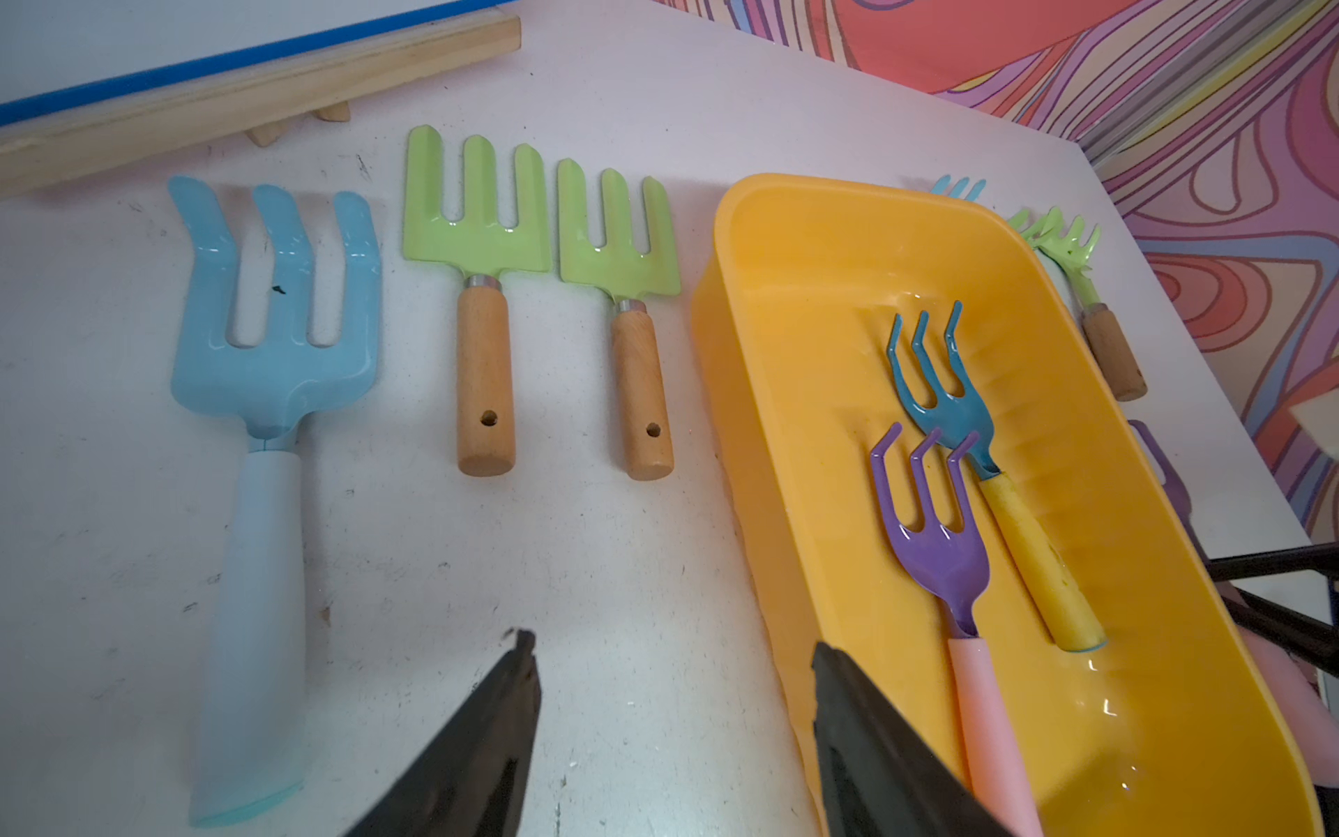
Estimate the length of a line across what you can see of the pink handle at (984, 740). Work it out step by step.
Actual span: about 2.4 cm
Edges: (965, 747), (1013, 732)
Apparent span = sqrt((1013 - 965)^2 + (747 - 732)^2) = 50 px
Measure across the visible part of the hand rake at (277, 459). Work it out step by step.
Actual span: about 19.9 cm
Edges: (274, 186), (282, 798)
Apparent span = sqrt((282 - 274)^2 + (798 - 186)^2) = 612 px
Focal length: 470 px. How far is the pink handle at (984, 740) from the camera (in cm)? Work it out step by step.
Distance = focal length * actual span / apparent span = 470 * 2.4 / 50 = 22.6 cm
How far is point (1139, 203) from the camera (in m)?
0.622
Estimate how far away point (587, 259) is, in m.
0.256
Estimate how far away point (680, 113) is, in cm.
34.2
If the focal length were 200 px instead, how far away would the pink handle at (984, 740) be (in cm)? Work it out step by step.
Distance = focal length * actual span / apparent span = 200 * 2.4 / 50 = 9.6 cm
